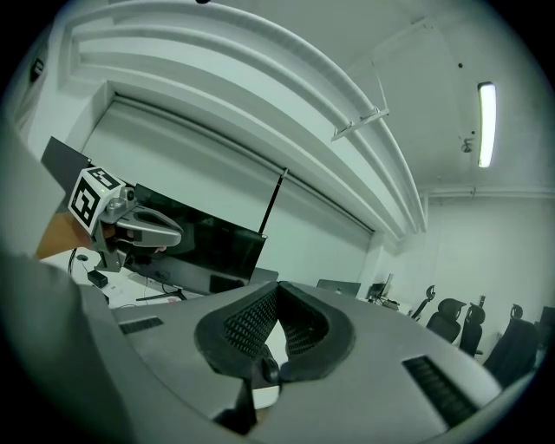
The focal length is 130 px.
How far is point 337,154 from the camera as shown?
101.3 cm

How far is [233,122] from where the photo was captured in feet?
2.420

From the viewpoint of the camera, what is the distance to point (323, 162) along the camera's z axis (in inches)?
44.03

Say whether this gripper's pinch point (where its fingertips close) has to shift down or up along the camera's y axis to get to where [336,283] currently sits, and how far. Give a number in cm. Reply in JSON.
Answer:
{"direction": "down", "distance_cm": 53.7}

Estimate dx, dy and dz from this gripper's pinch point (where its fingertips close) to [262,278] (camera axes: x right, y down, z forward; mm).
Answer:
(-95, 318, 677)

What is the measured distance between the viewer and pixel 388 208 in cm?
152.4

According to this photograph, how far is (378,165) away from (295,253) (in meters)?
1.086

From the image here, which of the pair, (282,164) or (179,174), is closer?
(179,174)

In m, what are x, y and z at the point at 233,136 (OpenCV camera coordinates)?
(-0.341, -0.638, 0.876)

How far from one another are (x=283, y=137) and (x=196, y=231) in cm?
91.3

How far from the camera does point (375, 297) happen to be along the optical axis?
1618 millimetres

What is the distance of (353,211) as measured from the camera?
147.2 centimetres

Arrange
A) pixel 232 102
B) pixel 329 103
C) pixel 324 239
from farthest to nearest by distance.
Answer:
pixel 324 239, pixel 232 102, pixel 329 103

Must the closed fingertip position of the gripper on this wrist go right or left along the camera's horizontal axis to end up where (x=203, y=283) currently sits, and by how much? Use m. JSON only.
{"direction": "left", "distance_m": 0.337}

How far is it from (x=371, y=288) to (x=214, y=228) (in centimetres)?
223.9

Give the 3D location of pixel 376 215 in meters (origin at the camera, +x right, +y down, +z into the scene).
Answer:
(1.380, -0.063, 1.591)

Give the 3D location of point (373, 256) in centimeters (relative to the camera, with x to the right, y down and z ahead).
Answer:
(148.7, 56.9, 175.9)

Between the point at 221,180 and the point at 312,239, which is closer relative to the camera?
the point at 221,180

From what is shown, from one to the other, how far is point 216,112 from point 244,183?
0.557m

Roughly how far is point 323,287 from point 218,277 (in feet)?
2.861

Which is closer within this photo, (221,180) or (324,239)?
(221,180)

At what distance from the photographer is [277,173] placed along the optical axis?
1.129 meters

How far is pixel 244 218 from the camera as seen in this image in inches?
40.43

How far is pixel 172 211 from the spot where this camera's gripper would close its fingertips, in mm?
558

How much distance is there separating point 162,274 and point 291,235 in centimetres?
100.2

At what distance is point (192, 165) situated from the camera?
2.751 ft

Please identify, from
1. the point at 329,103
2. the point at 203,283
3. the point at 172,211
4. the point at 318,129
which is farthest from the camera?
the point at 318,129
